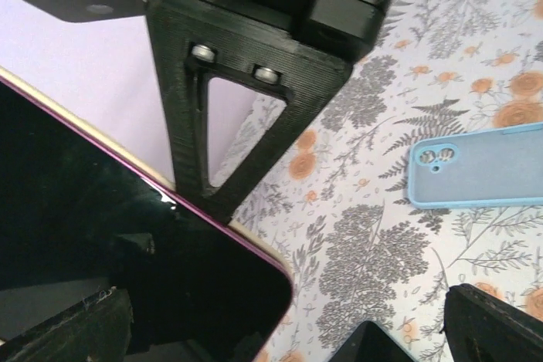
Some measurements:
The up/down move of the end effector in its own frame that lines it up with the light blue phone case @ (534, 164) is 0.034 metres down.
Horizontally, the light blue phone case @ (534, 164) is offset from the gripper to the right.
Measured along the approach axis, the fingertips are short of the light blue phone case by 0.200 metres.
